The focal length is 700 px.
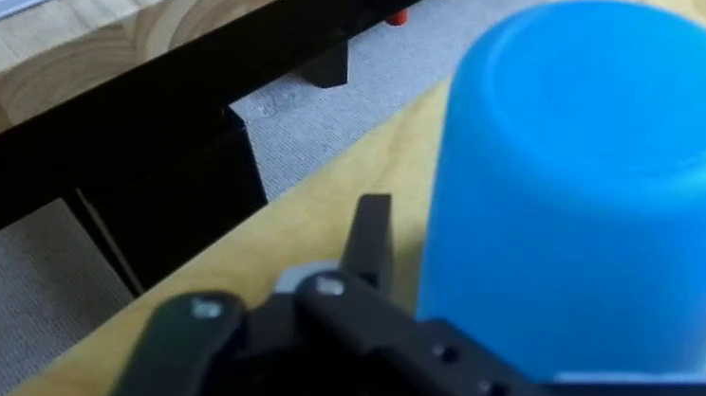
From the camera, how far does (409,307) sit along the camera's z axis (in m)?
0.189

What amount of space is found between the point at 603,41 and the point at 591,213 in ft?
0.119

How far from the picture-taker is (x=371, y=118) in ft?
4.413

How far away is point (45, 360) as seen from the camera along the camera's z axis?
3.496 feet

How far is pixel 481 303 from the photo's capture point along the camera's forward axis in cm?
13.3

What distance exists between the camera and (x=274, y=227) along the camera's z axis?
0.210 m

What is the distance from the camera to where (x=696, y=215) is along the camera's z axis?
105mm

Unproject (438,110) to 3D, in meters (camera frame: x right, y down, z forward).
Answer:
(0.029, -0.030, 0.234)

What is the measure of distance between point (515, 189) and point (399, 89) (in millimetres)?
1307

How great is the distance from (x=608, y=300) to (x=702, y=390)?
27 millimetres

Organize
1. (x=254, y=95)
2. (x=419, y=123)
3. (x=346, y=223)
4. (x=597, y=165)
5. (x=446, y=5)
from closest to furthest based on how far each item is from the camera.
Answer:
(x=597, y=165) → (x=346, y=223) → (x=419, y=123) → (x=254, y=95) → (x=446, y=5)

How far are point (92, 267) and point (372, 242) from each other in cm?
110.1

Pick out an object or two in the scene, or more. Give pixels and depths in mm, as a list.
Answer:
- blue cup (607, 91): 114 mm

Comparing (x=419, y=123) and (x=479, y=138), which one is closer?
(x=479, y=138)

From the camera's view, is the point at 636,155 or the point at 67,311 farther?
the point at 67,311

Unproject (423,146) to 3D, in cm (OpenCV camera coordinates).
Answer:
(2.3, -1.7, 22.5)

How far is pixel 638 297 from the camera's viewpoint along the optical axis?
0.116m

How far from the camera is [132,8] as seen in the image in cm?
33.8
